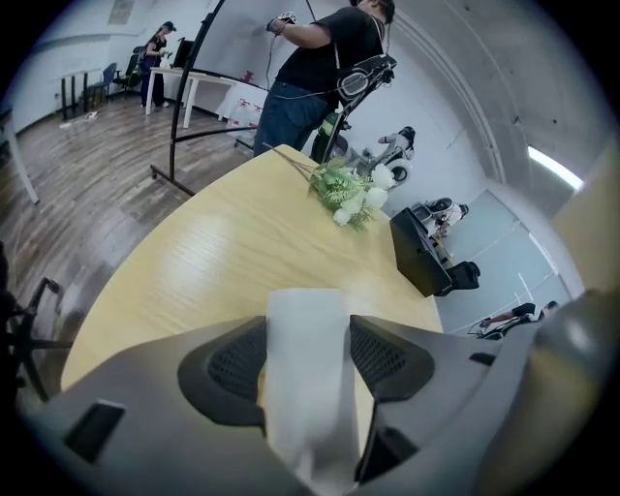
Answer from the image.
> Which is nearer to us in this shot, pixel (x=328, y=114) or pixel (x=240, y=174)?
Pixel (x=240, y=174)
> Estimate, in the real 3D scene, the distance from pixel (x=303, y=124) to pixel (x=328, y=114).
167 millimetres
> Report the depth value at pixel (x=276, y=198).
233 millimetres
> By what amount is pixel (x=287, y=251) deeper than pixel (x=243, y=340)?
119 millimetres
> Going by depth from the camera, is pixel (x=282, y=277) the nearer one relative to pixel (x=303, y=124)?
Yes
